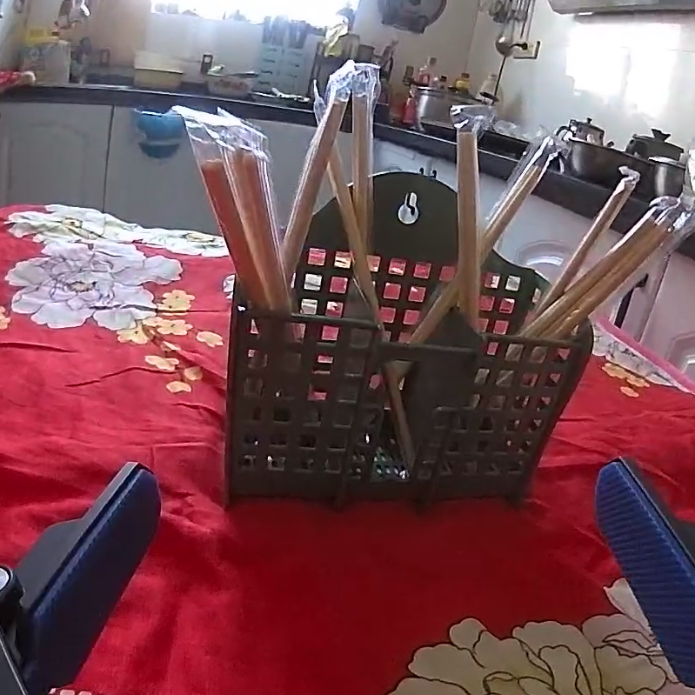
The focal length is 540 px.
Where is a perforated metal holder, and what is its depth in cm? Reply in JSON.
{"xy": [310, 429], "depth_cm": 24.8}
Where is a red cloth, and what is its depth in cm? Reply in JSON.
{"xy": [247, 679], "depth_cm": 16.2}
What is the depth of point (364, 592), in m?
0.213
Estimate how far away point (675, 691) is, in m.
0.171
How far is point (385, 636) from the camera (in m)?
0.193
